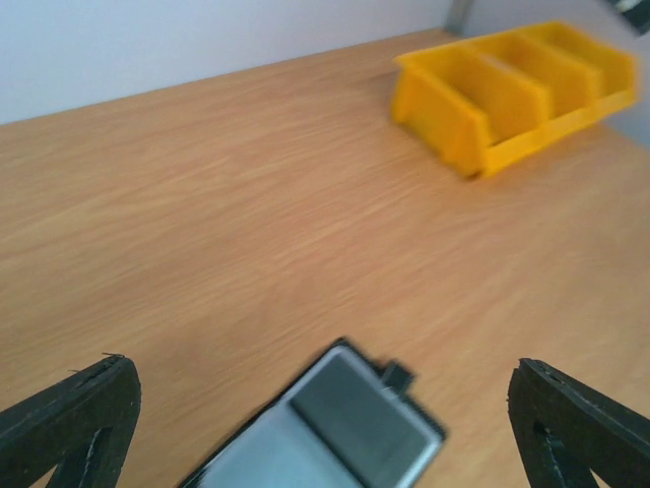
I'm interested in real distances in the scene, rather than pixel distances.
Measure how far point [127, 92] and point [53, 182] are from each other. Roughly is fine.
approximately 7 inches
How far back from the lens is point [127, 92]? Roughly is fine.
approximately 20 inches
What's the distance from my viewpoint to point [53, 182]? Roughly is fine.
approximately 15 inches
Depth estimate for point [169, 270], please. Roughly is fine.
approximately 13 inches
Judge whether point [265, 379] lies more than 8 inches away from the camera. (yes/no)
yes
